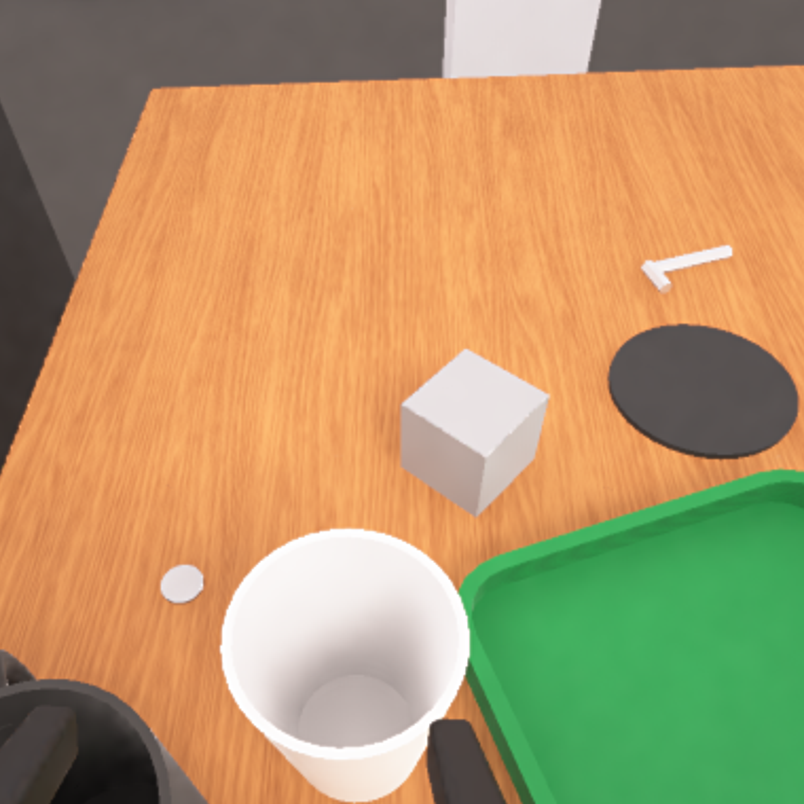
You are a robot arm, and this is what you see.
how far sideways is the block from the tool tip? 3.0 inches right
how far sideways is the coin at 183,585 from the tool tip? 2.3 inches left
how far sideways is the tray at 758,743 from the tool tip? 7.1 inches right
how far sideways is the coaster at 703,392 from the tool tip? 8.4 inches right
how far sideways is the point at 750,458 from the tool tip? 8.9 inches right
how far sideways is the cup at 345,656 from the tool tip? 0.7 inches right
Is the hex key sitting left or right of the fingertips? right
